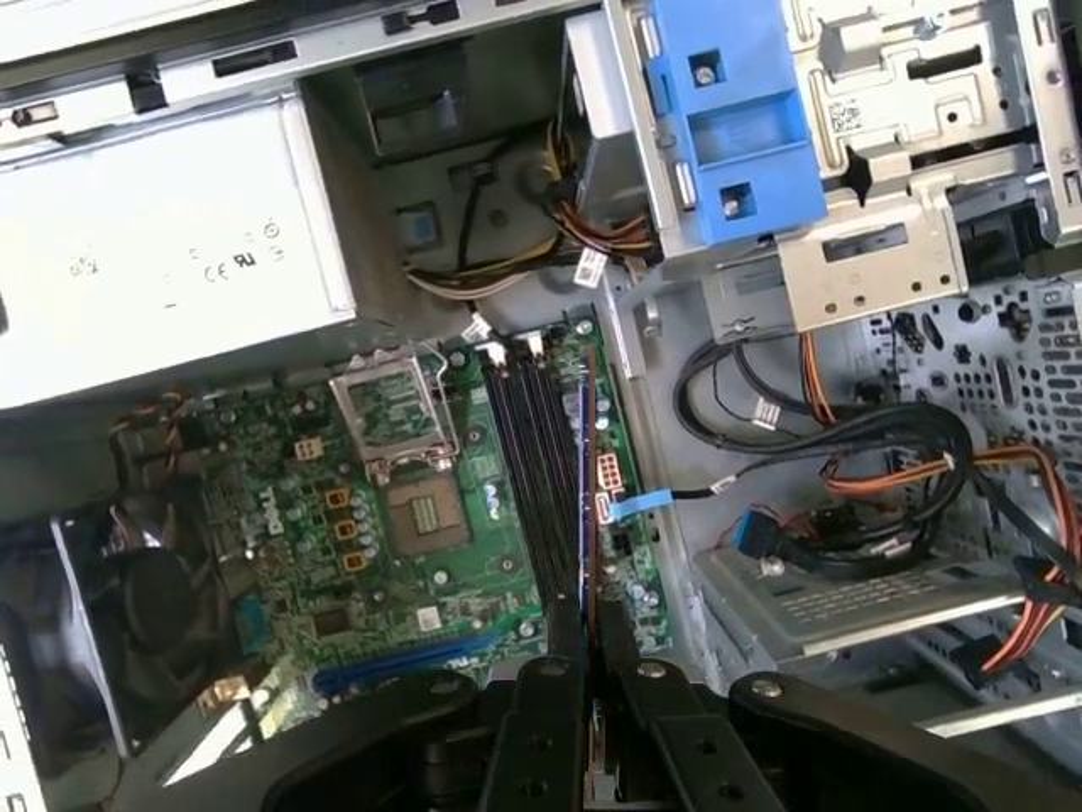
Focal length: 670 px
- Would it be correct to say the blue drive bracket seen at 719,60 sits farther from the lens than the processor chip seen at 426,511?
A) yes
B) no
- B
- To push the blue drive bracket seen at 719,60 toward the processor chip seen at 426,511, should I put my hand on the left or right side of the blue drive bracket seen at 719,60, as seen from the camera?
A) left
B) right
- B
- Suppose a pointer is wrongly resting on the processor chip seen at 426,511 instead of the blue drive bracket seen at 719,60. To fix it, should it slide left or right in the picture?
A) right
B) left
- A
- If a depth image from this camera shows near things brighter, would the blue drive bracket seen at 719,60 appear brighter than the processor chip seen at 426,511?
A) no
B) yes
- B
